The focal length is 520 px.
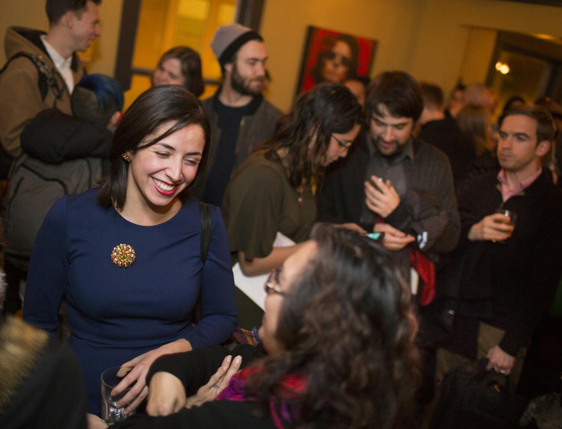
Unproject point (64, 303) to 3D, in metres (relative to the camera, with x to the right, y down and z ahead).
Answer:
(-1.08, 0.44, 2.59)

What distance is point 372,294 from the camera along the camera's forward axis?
1132 millimetres

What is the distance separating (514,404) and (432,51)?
5185 millimetres

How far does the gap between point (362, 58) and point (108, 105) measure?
4.22 m

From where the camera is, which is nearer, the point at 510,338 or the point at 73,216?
the point at 73,216

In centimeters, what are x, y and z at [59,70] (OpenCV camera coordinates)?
(-138, -90, 325)

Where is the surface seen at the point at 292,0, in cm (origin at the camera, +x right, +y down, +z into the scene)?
(12, -228, 554)

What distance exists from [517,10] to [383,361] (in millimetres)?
5934

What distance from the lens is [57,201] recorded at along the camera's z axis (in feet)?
5.95

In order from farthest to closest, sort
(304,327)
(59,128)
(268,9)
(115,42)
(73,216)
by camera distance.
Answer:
(268,9) > (115,42) > (59,128) > (73,216) > (304,327)

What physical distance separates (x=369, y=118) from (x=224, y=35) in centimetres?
169

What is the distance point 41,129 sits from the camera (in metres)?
2.48

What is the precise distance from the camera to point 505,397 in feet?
8.77

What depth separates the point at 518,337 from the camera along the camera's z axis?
2807 millimetres

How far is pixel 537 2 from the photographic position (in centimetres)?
559

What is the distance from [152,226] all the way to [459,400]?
6.22 feet

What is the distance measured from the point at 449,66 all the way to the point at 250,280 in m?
5.23

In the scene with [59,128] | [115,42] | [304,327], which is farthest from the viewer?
[115,42]

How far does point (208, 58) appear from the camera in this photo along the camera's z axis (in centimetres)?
526

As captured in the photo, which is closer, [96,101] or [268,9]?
[96,101]

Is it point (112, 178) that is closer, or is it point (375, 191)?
point (112, 178)

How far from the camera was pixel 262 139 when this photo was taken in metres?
3.76

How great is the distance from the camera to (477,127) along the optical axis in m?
4.56
